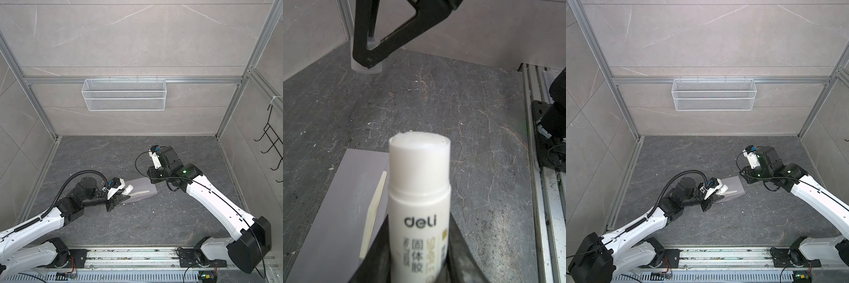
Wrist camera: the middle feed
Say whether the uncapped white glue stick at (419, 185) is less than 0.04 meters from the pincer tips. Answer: No
